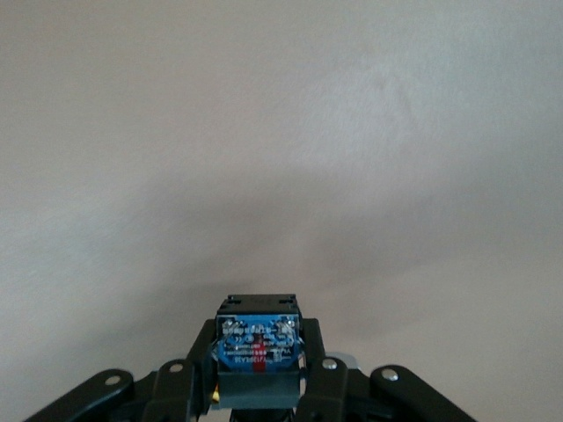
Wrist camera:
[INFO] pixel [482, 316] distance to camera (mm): 236
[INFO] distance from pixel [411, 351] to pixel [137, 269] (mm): 202
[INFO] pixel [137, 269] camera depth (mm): 237
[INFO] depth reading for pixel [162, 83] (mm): 219
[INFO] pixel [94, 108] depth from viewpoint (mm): 222
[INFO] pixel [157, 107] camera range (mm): 221
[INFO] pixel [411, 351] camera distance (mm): 241
